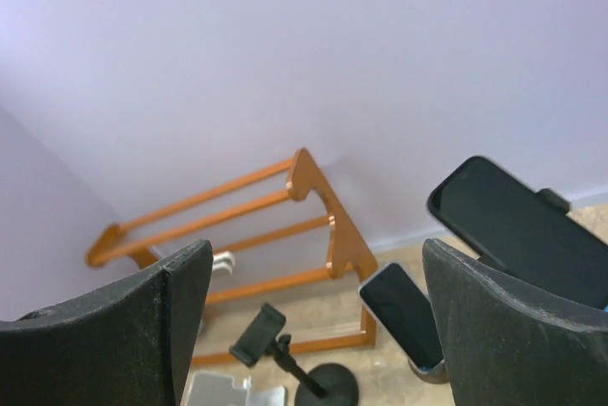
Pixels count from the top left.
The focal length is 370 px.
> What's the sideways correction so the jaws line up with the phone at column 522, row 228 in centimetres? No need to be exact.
16 to the right
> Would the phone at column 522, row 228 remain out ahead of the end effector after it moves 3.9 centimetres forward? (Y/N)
Y
